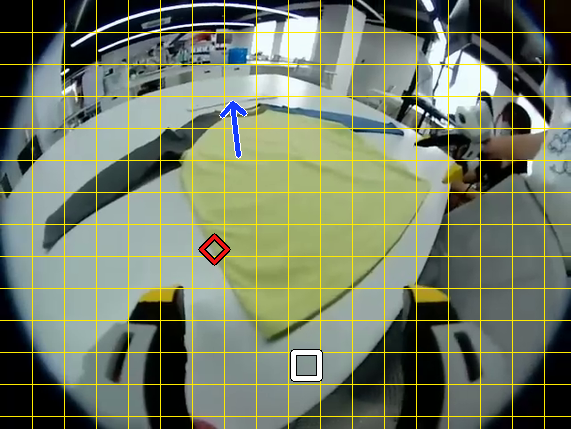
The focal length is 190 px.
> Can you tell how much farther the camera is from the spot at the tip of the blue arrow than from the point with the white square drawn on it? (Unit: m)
Roughly 0.361 m.
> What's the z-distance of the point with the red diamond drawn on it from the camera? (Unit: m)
Its depth is about 0.160 m.
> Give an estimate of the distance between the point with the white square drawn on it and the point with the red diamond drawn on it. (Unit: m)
The distance is about 0.127 m.
